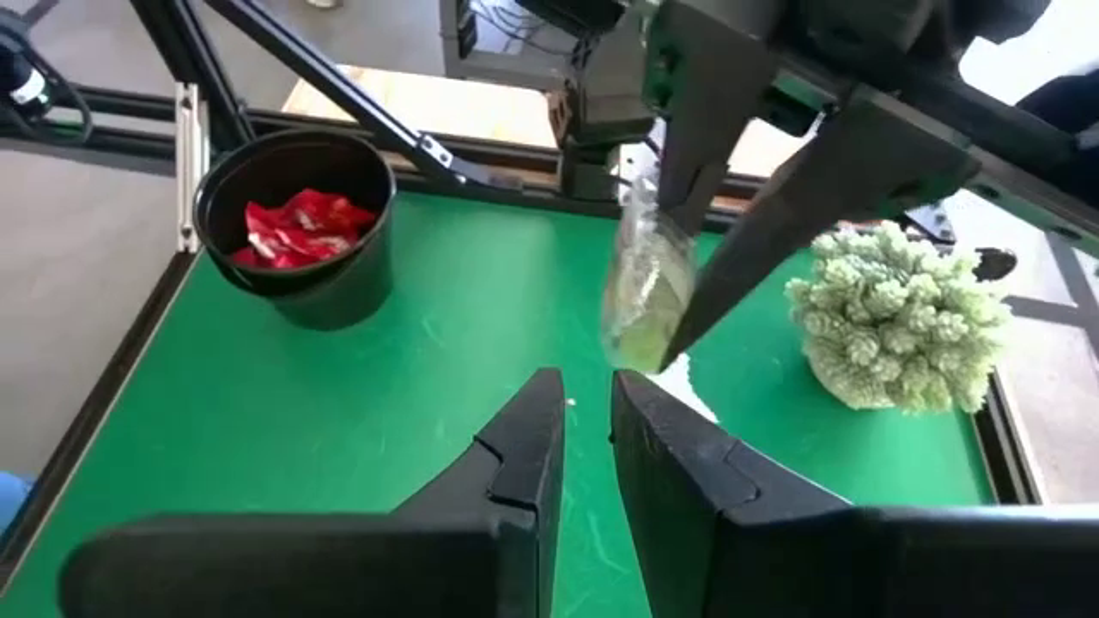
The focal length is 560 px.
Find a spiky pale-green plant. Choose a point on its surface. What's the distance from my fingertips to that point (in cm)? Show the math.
Where the fingertips would meet: at (598, 402), depth: about 10.9 cm
Spiky pale-green plant: at (902, 318), depth: about 38.3 cm
Ahead = object depth - fingertip depth = 38.3 - 10.9 = 27.4 cm
Right of the fingertips: about 23.7 cm
Down from the fingertips: about -1.1 cm
Distance = sqrt(ahead^2 + right^2 + down^2) = sqrt(27.4^2 + 23.7^2 + (-1.1)^2) = 36.2 cm
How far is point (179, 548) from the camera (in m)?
0.034
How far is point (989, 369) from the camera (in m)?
0.386
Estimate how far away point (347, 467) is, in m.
0.430
